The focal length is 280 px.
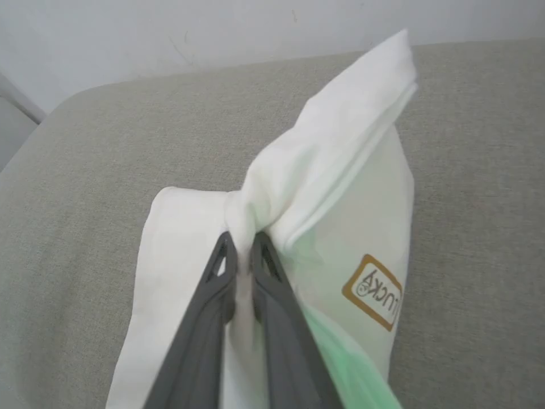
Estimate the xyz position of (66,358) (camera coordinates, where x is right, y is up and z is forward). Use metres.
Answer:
(-0.181, -0.136, 0.227)

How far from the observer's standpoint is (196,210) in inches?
9.95

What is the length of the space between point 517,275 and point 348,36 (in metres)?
0.456

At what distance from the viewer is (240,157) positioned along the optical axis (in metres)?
0.291

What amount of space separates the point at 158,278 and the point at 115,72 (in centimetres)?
71.8

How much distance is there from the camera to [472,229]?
199mm

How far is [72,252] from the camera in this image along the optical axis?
285mm

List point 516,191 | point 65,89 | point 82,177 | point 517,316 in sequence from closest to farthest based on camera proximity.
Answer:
1. point 517,316
2. point 516,191
3. point 82,177
4. point 65,89

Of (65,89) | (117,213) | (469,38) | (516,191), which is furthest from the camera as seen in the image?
(65,89)

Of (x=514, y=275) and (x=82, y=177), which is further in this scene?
(x=82, y=177)

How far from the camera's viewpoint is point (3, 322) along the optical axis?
10.57 inches

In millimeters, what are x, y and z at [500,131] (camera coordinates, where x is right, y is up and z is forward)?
(181, 58, 236)

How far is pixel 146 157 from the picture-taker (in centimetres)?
33.7

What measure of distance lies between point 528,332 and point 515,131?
0.153 meters

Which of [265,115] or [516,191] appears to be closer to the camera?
[516,191]

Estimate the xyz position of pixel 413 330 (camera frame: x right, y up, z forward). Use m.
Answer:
(0.085, -0.077, 0.179)

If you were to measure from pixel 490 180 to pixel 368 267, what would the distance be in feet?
0.502

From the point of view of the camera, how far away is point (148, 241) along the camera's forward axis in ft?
0.829

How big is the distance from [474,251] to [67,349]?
0.330 m

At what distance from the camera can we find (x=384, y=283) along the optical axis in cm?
13.0

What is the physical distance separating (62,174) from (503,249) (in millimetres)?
490

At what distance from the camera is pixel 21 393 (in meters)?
0.231

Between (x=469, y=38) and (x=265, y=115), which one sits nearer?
(x=265, y=115)
